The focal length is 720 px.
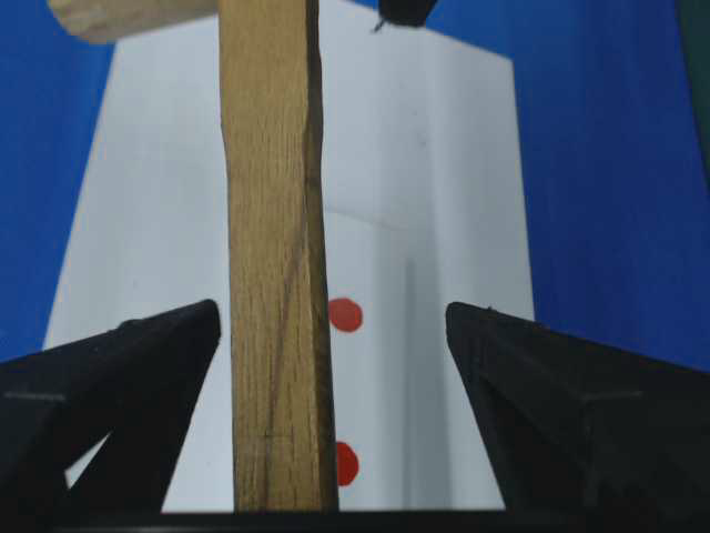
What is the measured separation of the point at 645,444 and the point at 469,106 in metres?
0.362

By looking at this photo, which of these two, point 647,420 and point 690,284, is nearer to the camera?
point 647,420

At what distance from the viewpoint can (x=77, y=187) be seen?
0.998ft

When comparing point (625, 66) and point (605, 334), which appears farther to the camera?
point (625, 66)

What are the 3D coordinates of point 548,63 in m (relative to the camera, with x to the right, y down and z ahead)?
(0.130, -0.139, 0.471)

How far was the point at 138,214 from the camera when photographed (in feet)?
0.998

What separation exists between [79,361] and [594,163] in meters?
0.404

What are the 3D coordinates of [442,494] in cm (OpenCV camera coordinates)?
(3.9, 9.3, 30.9)

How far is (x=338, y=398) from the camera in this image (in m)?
0.289

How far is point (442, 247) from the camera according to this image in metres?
0.365

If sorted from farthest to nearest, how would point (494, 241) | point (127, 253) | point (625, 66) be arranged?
point (625, 66) > point (494, 241) > point (127, 253)

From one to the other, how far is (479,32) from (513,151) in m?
0.092

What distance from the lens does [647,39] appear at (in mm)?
528

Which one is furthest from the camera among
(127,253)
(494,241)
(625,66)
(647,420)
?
(625,66)

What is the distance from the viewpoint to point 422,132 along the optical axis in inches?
15.45

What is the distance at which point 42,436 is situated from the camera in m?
0.079

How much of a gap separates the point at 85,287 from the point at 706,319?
1.144 feet

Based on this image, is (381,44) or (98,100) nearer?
(98,100)

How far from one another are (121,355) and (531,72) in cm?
41.2

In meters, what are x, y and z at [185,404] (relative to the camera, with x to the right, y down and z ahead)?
(-0.031, 0.024, 0.137)

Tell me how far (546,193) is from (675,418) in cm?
35.4

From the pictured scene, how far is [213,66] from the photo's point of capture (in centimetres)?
35.3

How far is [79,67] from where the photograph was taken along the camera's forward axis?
0.328 m
